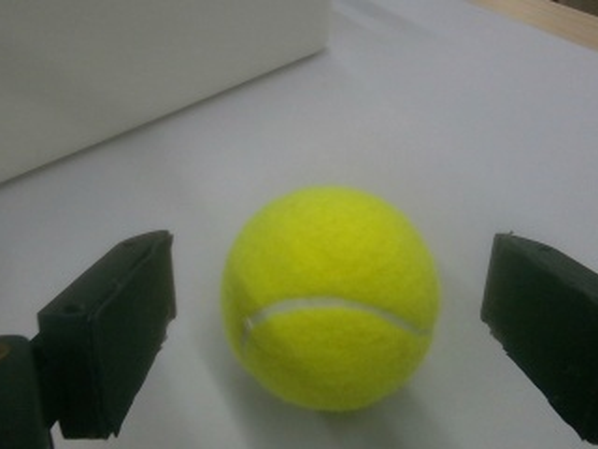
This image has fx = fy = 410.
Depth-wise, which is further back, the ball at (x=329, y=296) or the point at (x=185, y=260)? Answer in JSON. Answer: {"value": "point at (x=185, y=260)"}
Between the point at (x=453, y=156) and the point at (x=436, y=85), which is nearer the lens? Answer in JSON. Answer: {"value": "point at (x=453, y=156)"}
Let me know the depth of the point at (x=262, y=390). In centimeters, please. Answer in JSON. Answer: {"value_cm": 14.4}
